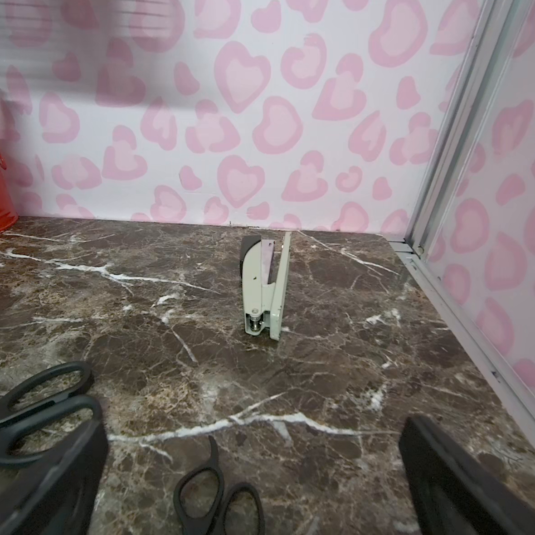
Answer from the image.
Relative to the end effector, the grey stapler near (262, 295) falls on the right.
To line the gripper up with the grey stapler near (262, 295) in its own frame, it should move 1.2cm to the right and 6.9cm down.
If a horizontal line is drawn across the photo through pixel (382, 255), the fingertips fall below it.
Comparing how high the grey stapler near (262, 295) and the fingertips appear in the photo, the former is higher.
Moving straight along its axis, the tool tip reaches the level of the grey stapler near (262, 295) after 18.6cm.
